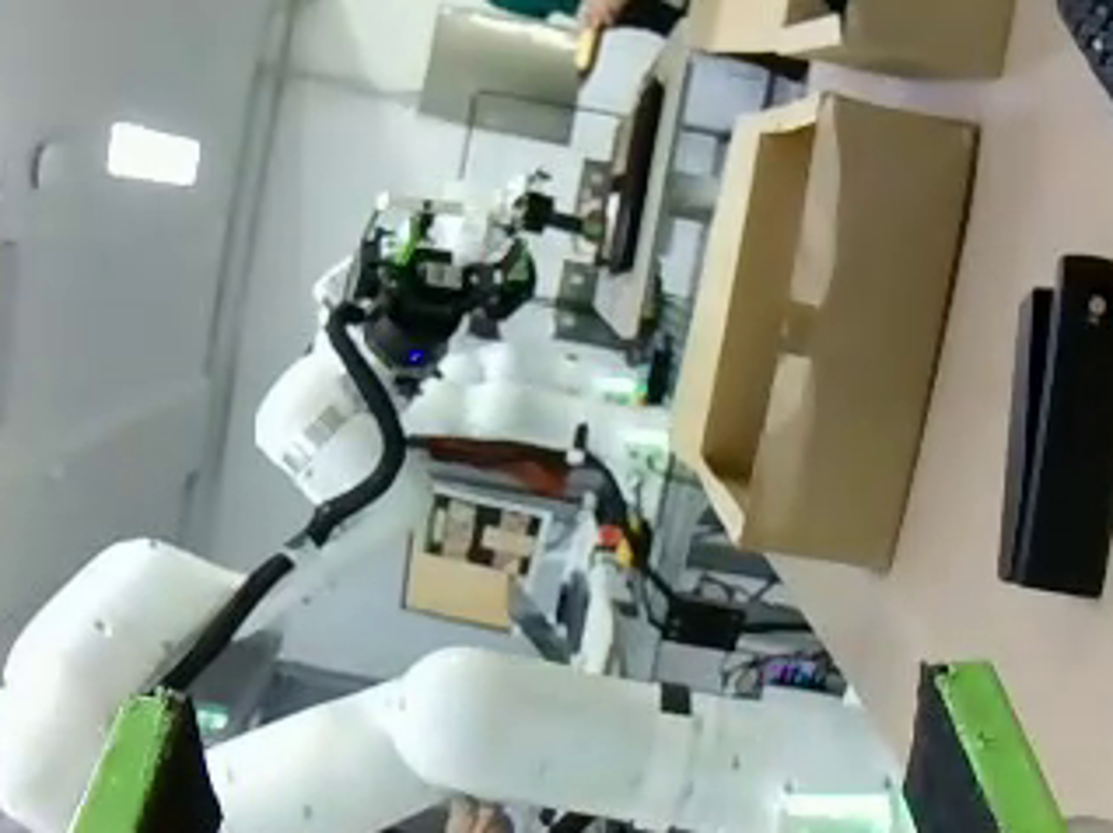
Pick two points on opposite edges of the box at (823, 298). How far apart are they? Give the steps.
Real span ≈ 23.2 cm
Endpoints: (770, 548), (864, 106)
Apparent span = √((864 − 770)² + (548 − 106)²) = 452 px
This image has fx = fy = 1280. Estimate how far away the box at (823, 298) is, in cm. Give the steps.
Depth = focal length × real span ÷ apparent span = 1280 × 23.2 ÷ 452 = 65.7 cm
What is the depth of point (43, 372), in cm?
401.7
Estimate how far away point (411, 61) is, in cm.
586.9
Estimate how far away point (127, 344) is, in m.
4.818
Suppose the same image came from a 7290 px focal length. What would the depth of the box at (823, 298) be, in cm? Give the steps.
Depth = focal length × real span ÷ apparent span = 7290 × 23.2 ÷ 452 = 374.2 cm
